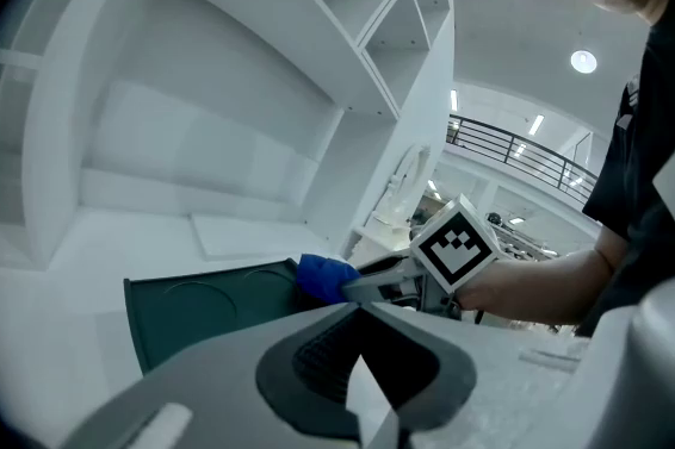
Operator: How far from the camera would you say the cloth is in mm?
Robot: 230
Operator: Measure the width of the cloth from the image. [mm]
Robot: 66
